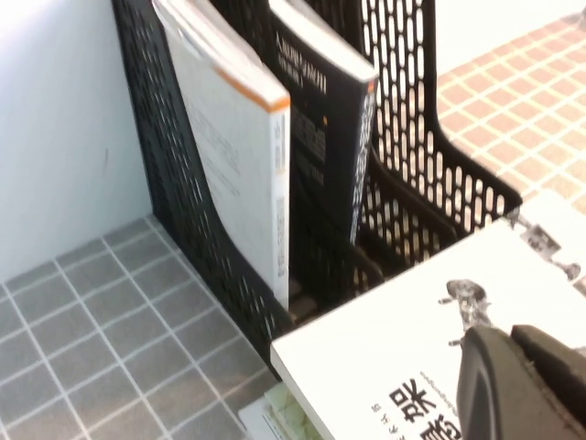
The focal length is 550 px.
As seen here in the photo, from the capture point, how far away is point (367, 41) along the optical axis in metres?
0.526

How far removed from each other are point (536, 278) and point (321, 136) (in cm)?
18.8

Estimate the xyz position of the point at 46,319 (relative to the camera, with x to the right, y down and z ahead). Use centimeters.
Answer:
(-22.8, 8.6, 52.2)

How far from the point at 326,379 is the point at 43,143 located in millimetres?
331

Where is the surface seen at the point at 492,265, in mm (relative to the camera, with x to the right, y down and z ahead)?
(151, 28, 415)

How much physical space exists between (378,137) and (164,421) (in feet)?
1.106

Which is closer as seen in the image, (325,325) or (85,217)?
(325,325)

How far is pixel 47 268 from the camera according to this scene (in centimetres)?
56.6

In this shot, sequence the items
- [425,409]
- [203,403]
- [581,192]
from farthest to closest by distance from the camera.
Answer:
[581,192], [203,403], [425,409]

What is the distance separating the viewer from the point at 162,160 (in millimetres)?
502

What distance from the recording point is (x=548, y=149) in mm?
714

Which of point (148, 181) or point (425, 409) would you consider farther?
point (148, 181)

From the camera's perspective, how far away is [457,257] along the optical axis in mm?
420

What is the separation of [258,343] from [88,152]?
24.4 centimetres

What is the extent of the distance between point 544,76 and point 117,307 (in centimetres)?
69.6

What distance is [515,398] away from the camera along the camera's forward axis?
8.2 cm

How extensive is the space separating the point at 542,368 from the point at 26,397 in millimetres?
472

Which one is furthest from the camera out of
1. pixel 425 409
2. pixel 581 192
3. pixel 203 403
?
pixel 581 192

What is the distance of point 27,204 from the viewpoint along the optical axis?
0.522m

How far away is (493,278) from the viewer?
1.336ft

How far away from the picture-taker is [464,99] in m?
0.793

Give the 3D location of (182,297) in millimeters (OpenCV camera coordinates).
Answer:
(-105, 69, 546)
